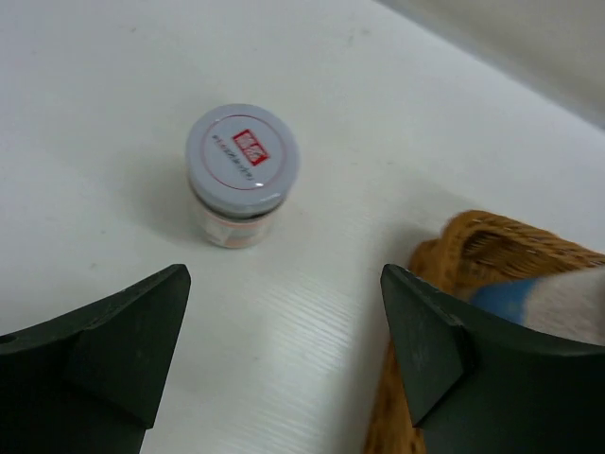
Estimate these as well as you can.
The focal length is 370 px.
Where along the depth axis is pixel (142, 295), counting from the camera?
10.7 centimetres
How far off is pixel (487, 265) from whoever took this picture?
31.1 centimetres
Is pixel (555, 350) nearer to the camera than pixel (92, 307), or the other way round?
pixel (555, 350)
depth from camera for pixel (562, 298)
18.5 centimetres
